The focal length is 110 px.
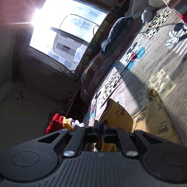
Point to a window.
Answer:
[67,33]

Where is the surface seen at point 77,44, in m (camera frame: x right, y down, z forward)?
(-0.293, -0.867, 1.730)

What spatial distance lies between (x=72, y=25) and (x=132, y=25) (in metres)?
1.076

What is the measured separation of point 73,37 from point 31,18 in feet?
3.369

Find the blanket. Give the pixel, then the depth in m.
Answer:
(173, 68), 0.253 m

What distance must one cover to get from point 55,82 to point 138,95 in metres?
1.908

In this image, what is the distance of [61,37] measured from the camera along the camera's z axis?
1.687 meters

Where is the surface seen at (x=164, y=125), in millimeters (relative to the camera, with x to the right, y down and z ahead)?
(161, 73, 195)

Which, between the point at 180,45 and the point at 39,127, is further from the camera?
the point at 39,127

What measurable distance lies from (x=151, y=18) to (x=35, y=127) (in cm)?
229.0

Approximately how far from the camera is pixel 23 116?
1749mm

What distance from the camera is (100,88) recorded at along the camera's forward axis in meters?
1.200

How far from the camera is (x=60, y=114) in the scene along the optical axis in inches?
81.17

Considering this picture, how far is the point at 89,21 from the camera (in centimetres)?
144.7

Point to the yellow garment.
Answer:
(153, 120)

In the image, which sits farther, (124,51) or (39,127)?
(39,127)

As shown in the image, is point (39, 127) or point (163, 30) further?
point (39, 127)

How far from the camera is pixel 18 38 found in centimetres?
157.8

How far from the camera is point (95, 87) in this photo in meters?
1.438

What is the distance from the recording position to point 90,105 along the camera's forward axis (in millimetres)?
1253
